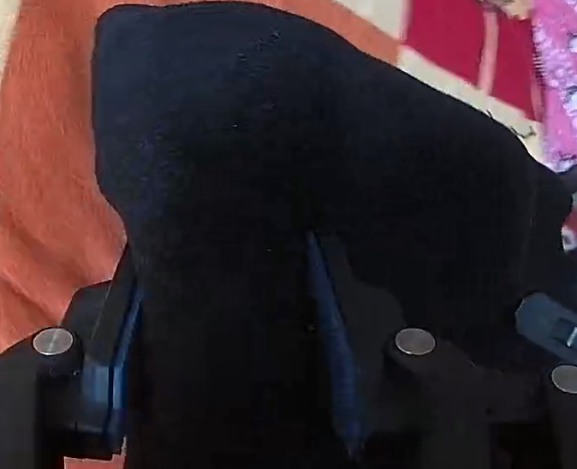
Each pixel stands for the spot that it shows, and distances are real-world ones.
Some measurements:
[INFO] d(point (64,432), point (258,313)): 2 inches
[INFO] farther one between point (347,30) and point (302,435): Point (347,30)
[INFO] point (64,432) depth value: 3 inches
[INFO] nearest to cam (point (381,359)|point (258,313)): Point (381,359)
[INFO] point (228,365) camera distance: 4 inches
